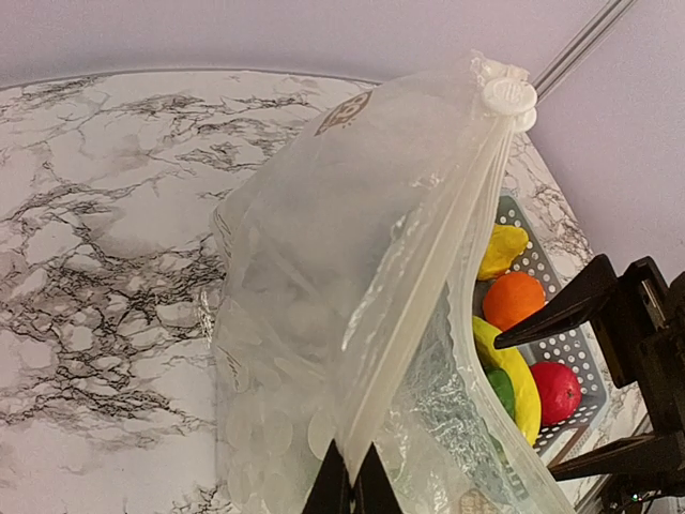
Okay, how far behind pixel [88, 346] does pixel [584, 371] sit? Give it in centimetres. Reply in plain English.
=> From the camera, pixel [584, 371] is more distant than pixel [88, 346] by 11.7 centimetres.
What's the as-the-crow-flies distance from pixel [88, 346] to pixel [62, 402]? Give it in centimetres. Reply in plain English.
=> The 3D distance between pixel [88, 346] and pixel [62, 402] comes to 5.2 centimetres.
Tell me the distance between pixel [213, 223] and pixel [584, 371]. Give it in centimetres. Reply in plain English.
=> distance from pixel [213, 223] to pixel [584, 371] is roughly 44.1 centimetres
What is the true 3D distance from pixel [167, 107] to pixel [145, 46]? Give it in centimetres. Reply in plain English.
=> The distance of pixel [167, 107] from pixel [145, 46] is about 11.3 centimetres.
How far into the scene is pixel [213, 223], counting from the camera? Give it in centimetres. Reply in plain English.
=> The distance from the camera to pixel [213, 223] is 32.8 centimetres.
